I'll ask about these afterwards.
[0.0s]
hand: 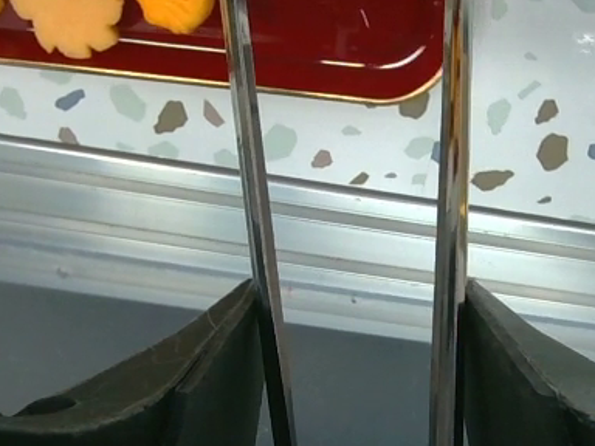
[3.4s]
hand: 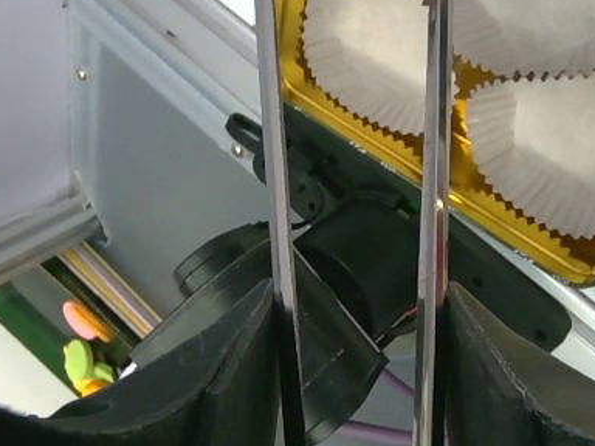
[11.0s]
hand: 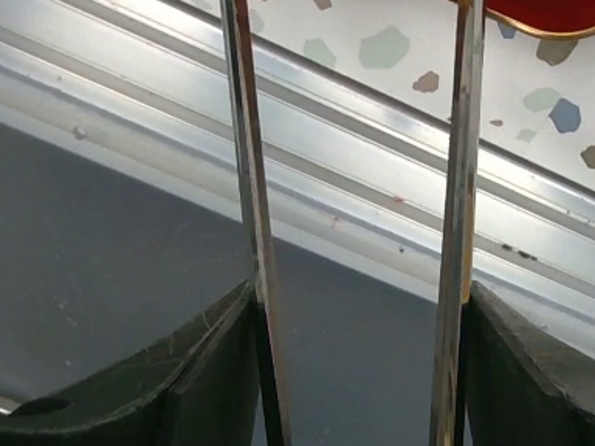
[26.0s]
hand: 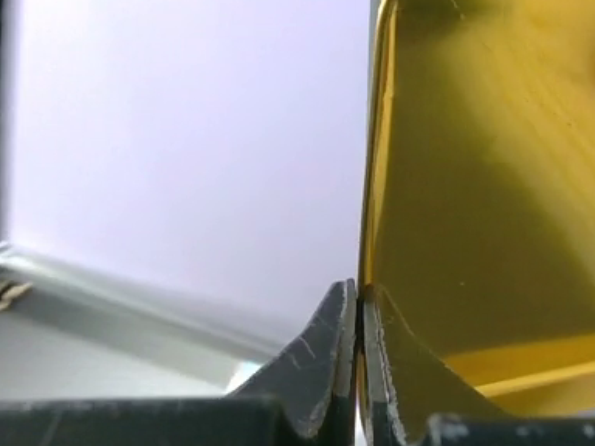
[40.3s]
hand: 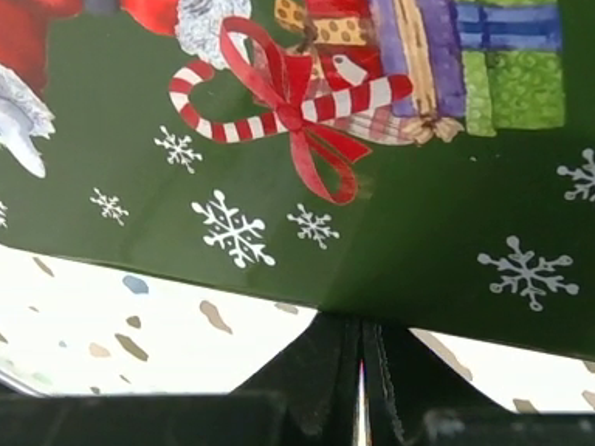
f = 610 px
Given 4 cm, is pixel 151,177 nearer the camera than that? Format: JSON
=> {"value": false}
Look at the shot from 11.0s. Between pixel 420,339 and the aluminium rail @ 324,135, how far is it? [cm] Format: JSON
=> {"value_cm": 12.8}
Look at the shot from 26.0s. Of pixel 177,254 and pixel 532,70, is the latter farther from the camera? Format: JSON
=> {"value": false}
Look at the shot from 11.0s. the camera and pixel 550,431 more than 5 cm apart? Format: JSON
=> {"value": true}
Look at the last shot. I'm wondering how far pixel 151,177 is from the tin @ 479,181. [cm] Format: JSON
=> {"value_cm": 5.8}
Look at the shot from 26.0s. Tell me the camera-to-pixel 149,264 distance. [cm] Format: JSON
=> {"value_cm": 84.2}
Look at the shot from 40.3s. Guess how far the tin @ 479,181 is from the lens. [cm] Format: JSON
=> {"value_cm": 7.8}
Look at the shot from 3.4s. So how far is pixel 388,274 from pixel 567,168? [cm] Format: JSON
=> {"value_cm": 9.7}
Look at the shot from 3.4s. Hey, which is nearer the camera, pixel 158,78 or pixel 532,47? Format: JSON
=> {"value": "pixel 532,47"}
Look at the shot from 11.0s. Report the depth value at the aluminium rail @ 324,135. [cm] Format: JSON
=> {"value_cm": 26.6}
